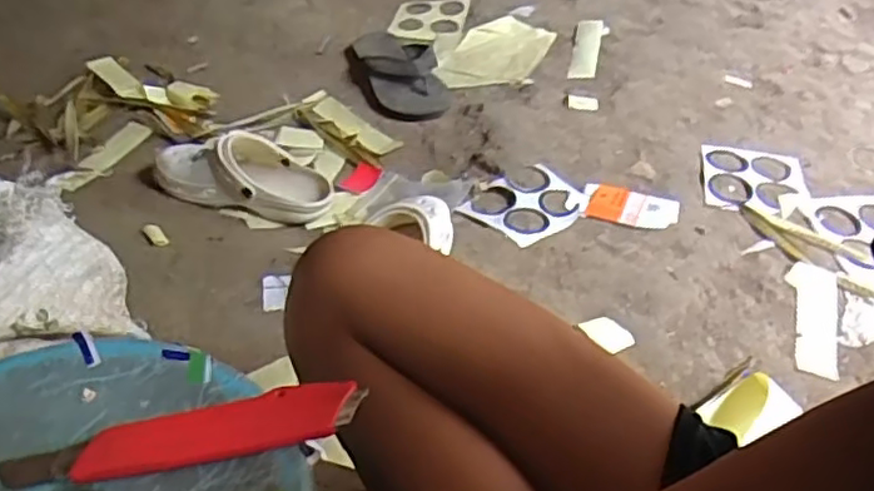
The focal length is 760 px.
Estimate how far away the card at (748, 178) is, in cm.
100.2
